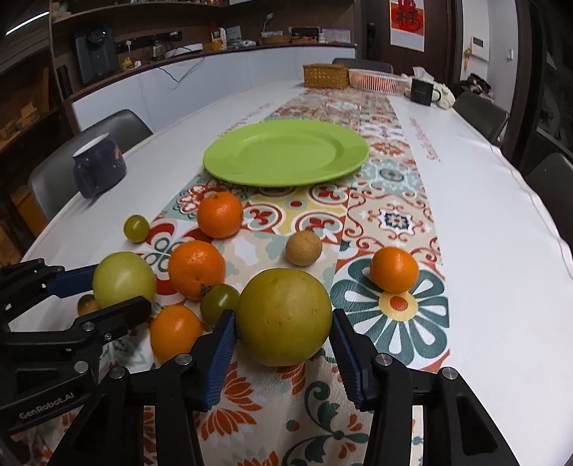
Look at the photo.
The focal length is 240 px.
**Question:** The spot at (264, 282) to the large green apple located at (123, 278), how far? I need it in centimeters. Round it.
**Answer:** 9

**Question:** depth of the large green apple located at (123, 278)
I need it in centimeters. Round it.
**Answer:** 12

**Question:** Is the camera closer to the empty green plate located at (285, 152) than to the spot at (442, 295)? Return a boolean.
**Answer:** False

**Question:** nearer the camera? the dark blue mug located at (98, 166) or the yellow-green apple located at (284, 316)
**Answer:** yellow-green apple

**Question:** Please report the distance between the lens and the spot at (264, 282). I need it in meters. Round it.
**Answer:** 0.10

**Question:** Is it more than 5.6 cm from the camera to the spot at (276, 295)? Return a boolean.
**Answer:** True

